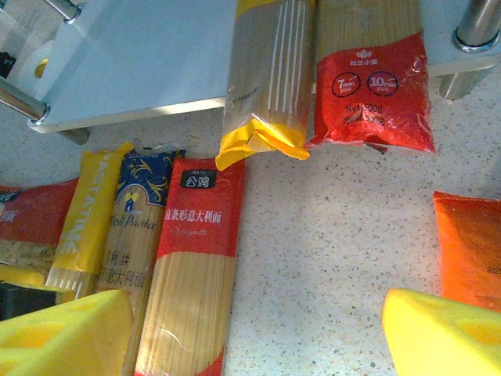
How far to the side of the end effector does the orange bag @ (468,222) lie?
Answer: 156 millimeters to the right
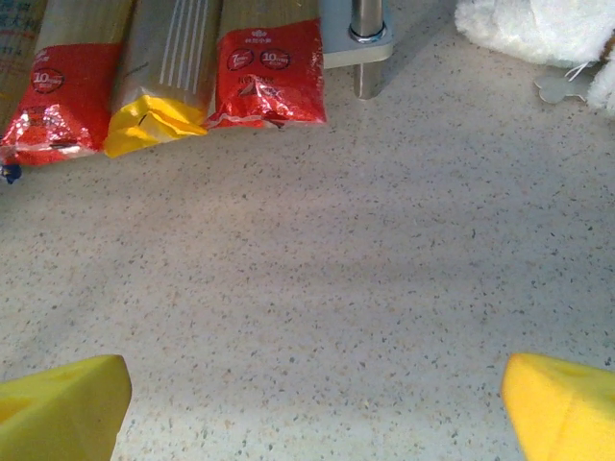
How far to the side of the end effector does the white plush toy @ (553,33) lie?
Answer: 201 millimeters to the right
